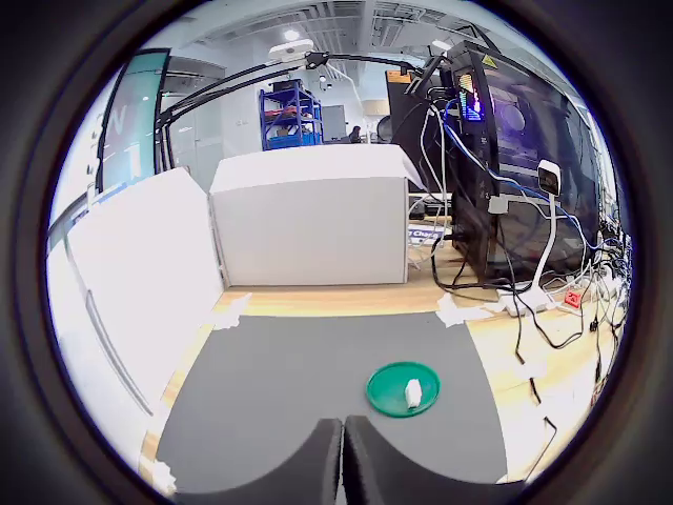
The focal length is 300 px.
**Question:** How far does the camera sit from the spot at pixel x=313, y=106 in inches? No need to be exact.
**Answer:** Depth: 156 inches.

**Question:** What is the distance between the spot at pixel x=556, y=185 and the spot at pixel x=207, y=122, measured point to point in inches? No need to be exact.
**Answer:** ~164 inches

**Question:** The spot at pixel x=249, y=403 or the spot at pixel x=207, y=122: which one is farther away from the camera?
**Answer:** That would be the spot at pixel x=207, y=122.

**Question:** How far is the spot at pixel x=417, y=432 from me, looking through this camera in inches? No need to be exact.
**Answer:** That's 10 inches.

**Question:** What's the range from the camera to the spot at pixel x=186, y=325 in inches? No need to be exact.
**Answer:** I'd estimate 15 inches.

**Question:** The spot at pixel x=352, y=161 is how far from the camera in inches? No need to be exact.
**Answer:** Looks like 19 inches.

